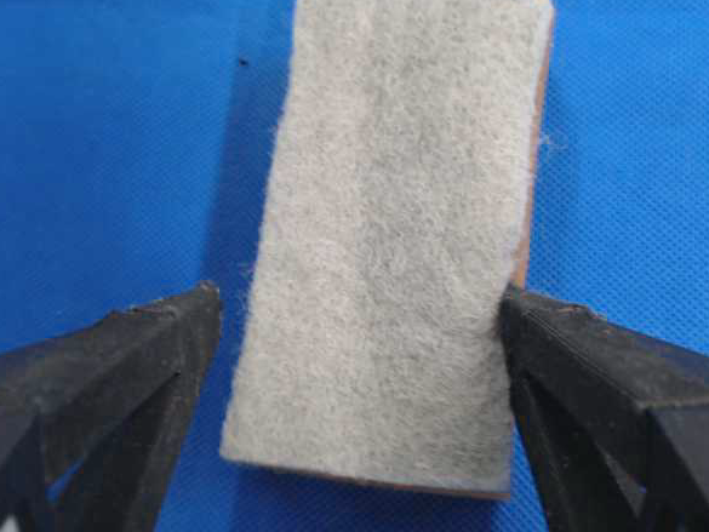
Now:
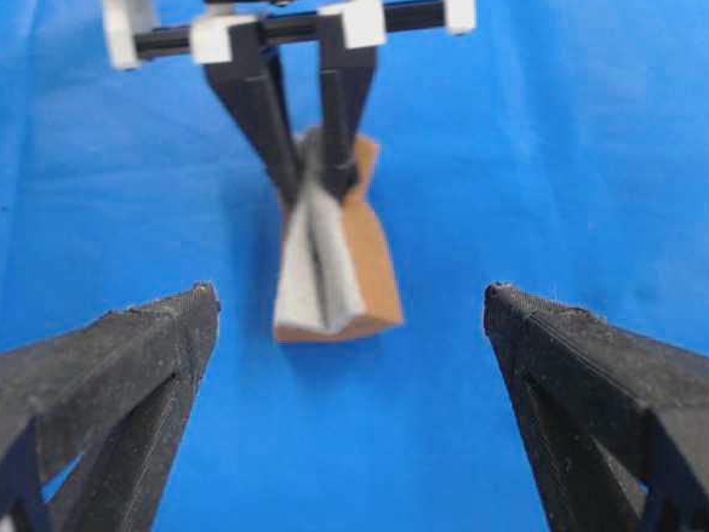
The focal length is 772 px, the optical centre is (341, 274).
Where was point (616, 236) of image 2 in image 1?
out of view
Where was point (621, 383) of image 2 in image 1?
on the gripper
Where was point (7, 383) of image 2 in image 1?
on the gripper
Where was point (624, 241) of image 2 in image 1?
out of view
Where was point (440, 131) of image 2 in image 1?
out of view
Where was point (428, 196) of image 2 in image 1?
out of view
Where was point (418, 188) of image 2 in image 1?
out of view
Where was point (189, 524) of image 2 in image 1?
out of view
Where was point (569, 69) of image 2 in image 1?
out of view
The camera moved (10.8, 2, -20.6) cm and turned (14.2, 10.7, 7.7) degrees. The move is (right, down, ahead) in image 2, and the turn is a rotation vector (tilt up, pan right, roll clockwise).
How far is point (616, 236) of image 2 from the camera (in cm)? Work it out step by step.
Same point in image 1: out of view, so can't triangulate
Estimated depth ≈ 35.9 cm
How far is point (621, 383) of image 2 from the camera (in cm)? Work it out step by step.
Same point in image 1: it moves with the camera, so can't triangulate
Estimated depth ≈ 10.1 cm
